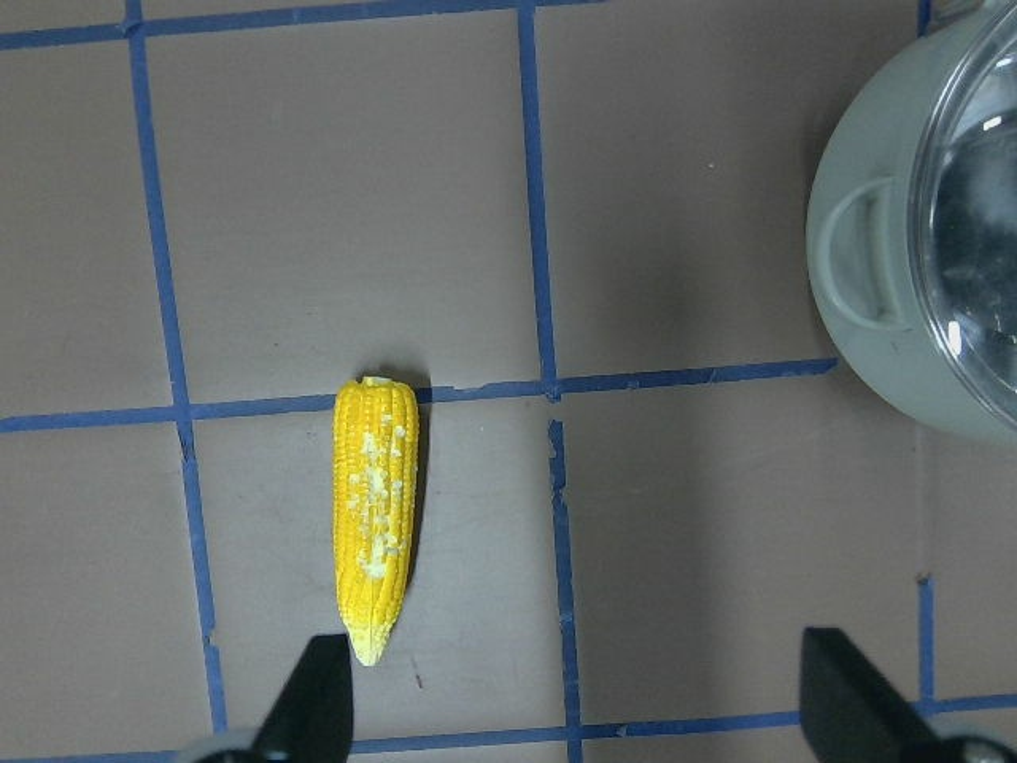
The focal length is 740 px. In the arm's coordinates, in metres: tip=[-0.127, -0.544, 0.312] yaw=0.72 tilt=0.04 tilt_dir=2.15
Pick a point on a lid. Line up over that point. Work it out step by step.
Lid: at (965, 167)
Spot straight below the gripper: (533, 437)
Error right in the picture ≈ 0.246 m
Error up in the picture ≈ 0.157 m
Picture right, in the arm's axes = (cos(yaw), sin(yaw)) = (cos(0.72), sin(0.72)) = (0.752, 0.659)
Picture up, in the arm's axes = (-sin(yaw), cos(yaw)) = (-0.659, 0.752)
Move = error right * picture right + error up * picture up = 0.246 * (0.752, 0.659) + 0.157 * (-0.659, 0.752) = (0.082, 0.280) m
Target = tip + move = (-0.127, -0.544) + (0.082, 0.280) = (-0.045, -0.264) m
Distance to move = sqrt(0.082^2 + 0.280^2) = 0.292 m
Lined up to begin with (within 0.02 m)? 0.292 >= 0.02, so no
